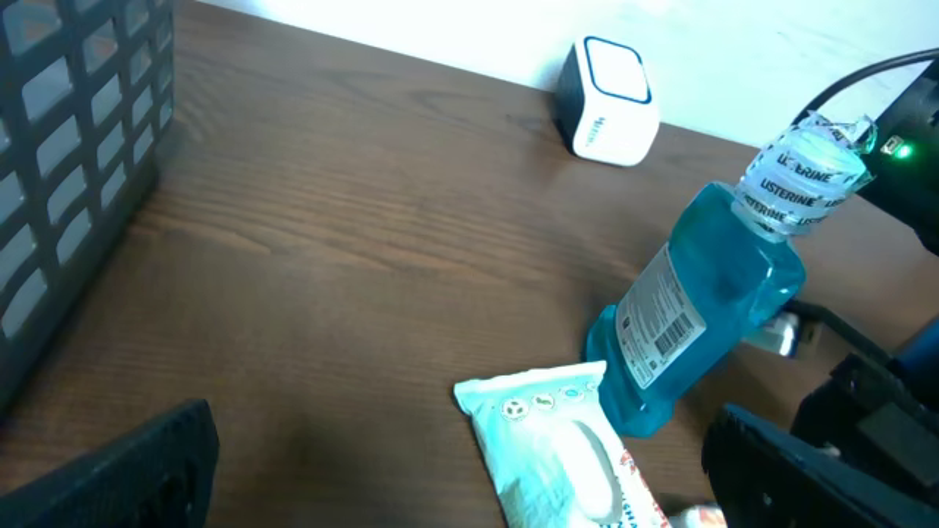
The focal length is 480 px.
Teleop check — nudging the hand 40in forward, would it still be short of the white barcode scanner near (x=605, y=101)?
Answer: No.
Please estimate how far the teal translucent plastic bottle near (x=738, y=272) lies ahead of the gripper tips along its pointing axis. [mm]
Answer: 113
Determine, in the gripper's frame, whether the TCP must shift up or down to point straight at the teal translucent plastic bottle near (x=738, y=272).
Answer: down
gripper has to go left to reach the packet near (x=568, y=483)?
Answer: No.
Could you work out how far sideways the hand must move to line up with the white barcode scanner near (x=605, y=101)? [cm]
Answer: 12.6 to the right
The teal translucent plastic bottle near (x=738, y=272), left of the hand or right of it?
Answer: right
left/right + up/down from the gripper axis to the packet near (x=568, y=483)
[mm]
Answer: 42 to the right, 101 down
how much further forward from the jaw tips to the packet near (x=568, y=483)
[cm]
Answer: 7.1
